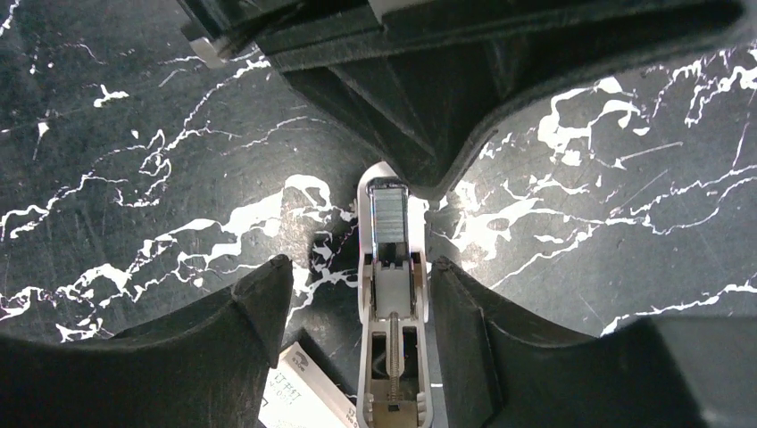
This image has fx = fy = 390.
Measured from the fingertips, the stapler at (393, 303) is 2 centimetres away.
